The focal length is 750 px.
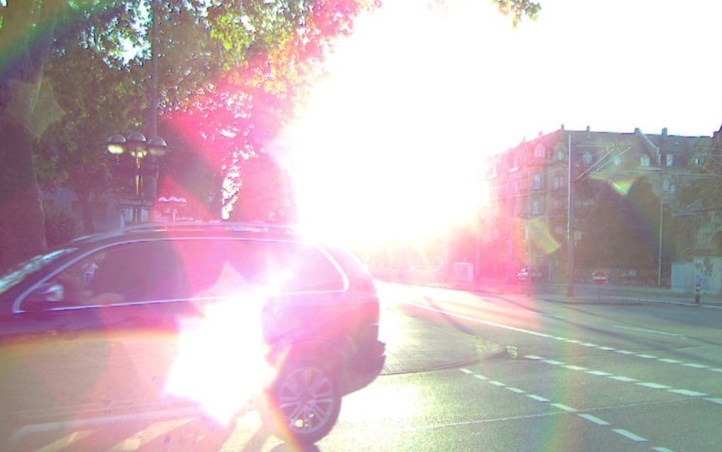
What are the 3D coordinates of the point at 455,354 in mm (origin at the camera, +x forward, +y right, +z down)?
(12545, 1545, 2056)

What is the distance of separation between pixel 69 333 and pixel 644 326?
1689cm

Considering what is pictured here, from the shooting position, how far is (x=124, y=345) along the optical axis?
16.9 feet

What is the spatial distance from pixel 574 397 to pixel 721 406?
1.49m

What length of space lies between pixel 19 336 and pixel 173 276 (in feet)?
7.41

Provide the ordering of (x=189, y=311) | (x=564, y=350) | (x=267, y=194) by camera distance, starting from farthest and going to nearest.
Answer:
(x=267, y=194) > (x=564, y=350) > (x=189, y=311)

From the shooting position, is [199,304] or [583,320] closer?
[199,304]

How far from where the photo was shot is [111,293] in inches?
210

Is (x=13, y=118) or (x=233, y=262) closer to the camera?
(x=233, y=262)

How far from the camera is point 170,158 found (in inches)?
1973

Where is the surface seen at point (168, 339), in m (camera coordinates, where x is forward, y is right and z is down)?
(5.42, -1.43, 0.81)

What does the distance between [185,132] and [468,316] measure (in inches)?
1260

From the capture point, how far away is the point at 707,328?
18803 mm

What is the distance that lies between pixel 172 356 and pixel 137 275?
676 mm

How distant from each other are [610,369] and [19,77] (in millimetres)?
10887

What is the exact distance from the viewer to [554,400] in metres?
8.45

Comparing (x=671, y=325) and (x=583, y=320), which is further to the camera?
(x=583, y=320)

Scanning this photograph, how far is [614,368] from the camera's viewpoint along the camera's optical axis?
37.7ft

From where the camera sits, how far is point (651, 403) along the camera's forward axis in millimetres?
8341

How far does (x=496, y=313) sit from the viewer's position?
23359mm

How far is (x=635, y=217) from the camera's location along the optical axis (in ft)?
252

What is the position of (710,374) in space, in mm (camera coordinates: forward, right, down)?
(10967, 4928, 2026)

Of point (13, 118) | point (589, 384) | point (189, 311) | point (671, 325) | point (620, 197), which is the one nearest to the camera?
point (189, 311)
